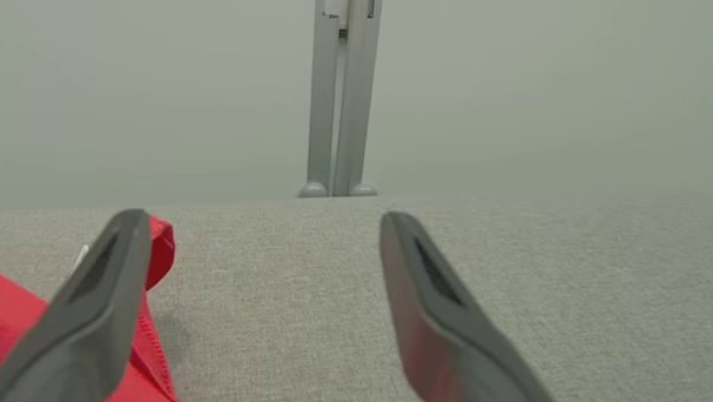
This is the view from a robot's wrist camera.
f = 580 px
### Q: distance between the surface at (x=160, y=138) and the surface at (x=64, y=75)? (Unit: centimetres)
14.4

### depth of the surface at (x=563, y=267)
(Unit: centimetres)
41.1

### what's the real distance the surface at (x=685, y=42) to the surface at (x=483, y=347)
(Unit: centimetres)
91.8

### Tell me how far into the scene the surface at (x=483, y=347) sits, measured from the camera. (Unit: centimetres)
8.1

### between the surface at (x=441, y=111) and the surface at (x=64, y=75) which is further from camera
surface at (x=441, y=111)

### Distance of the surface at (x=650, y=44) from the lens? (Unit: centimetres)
84.8

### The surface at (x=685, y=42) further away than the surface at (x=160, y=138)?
yep

